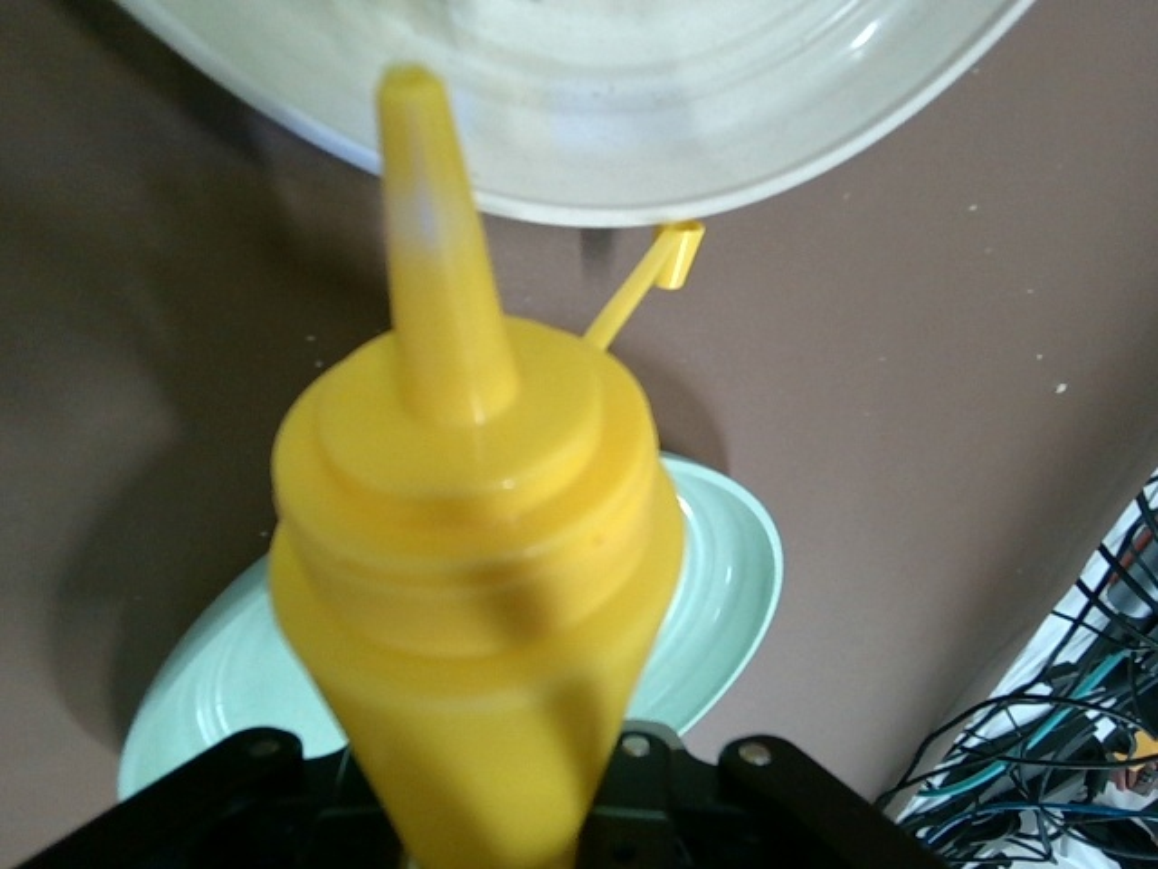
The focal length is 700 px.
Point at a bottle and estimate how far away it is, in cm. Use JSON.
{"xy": [474, 545], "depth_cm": 7.9}
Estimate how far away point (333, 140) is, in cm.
10.3
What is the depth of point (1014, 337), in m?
0.26
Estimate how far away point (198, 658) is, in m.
0.17
